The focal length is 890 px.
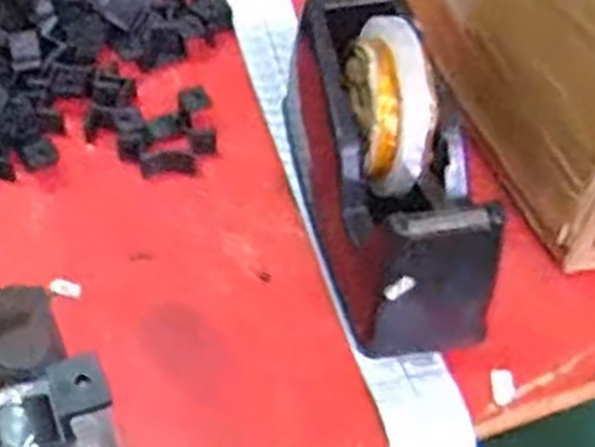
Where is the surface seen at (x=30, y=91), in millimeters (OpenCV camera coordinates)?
(-178, -89, 581)

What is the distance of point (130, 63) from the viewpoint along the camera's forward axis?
612mm

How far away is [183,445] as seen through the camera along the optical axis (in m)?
0.45

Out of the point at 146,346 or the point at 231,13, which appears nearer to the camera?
the point at 146,346

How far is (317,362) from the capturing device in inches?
19.03

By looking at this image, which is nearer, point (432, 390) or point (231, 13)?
point (432, 390)

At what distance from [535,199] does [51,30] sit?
1.089 ft

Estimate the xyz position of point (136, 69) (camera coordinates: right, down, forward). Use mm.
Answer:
(-111, -106, 611)

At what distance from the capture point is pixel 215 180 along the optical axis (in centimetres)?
56.3

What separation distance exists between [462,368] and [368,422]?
0.196 ft

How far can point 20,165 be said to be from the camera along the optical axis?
0.56 meters

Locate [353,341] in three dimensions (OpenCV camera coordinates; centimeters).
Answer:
(2.9, 6.4, 49.4)

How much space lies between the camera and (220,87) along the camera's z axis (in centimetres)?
61.6

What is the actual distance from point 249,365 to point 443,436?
10.5 centimetres

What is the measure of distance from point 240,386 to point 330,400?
0.156 feet

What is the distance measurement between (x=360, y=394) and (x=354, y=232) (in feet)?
0.28

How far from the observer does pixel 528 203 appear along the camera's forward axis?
0.53 meters

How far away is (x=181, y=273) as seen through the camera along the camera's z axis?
0.52 meters

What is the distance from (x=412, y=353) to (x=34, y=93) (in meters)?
0.30

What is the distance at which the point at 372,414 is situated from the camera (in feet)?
1.53
